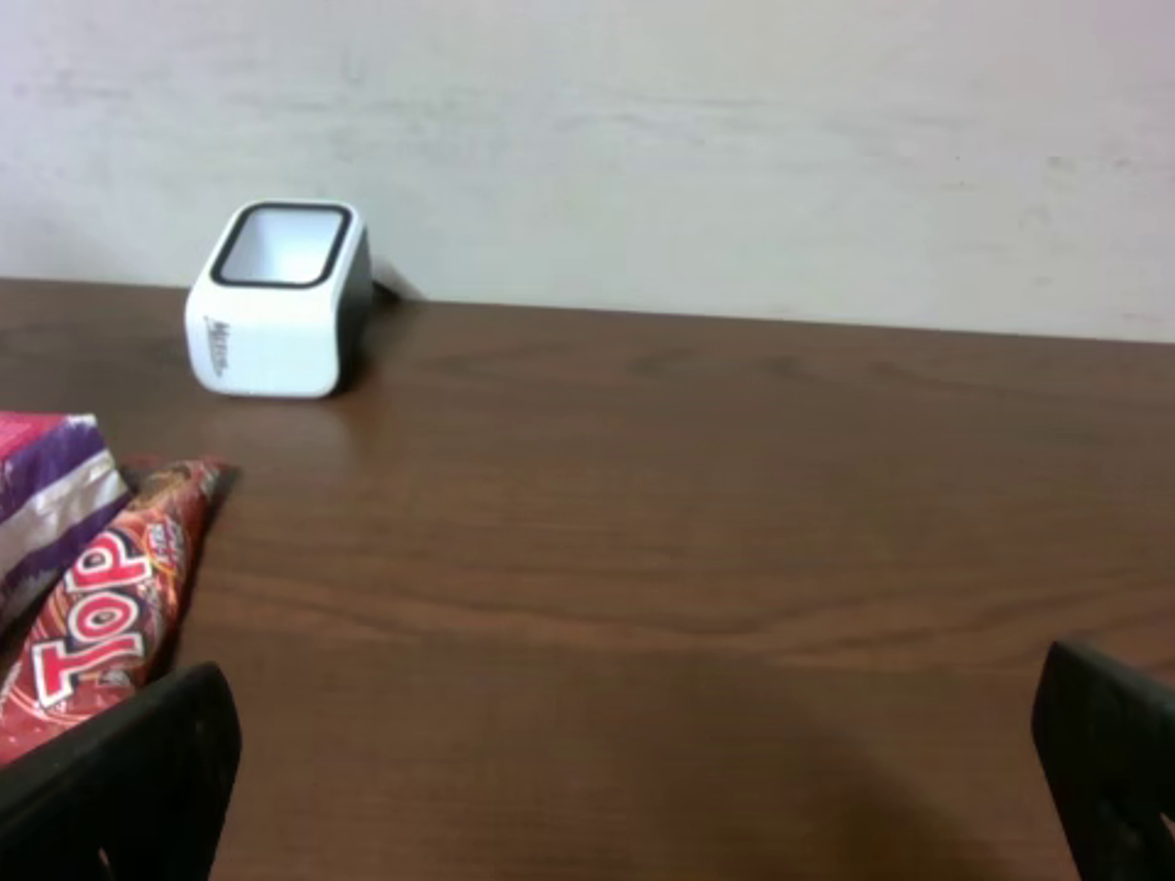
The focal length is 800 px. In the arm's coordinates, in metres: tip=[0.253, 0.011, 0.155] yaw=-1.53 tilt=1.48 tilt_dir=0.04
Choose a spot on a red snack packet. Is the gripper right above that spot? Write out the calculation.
Red snack packet: at (106, 620)
Spot straight below the gripper: below the picture
Offset right in the picture ≈ -0.189 m
Offset up in the picture ≈ 0.156 m
Picture right, in the arm's axes = (cos(yaw), sin(yaw)) = (cos(-1.53), sin(-1.53)) = (0.041, -0.999)
Picture up, in the arm's axes = (-sin(yaw), cos(yaw)) = (0.999, 0.041)
Move = offset right × picture right + offset up × picture up = -0.189 × (0.041, -0.999) + 0.156 × (0.999, 0.041) = (0.148, 0.195) m
Target = tip + move = (0.253, 0.011) + (0.148, 0.195) = (0.401, 0.206) m
Distance to move = √(0.148² + 0.195²) = 0.245 m
Lined up (within 0.02 m)? 0.245 ≥ 0.02, so no
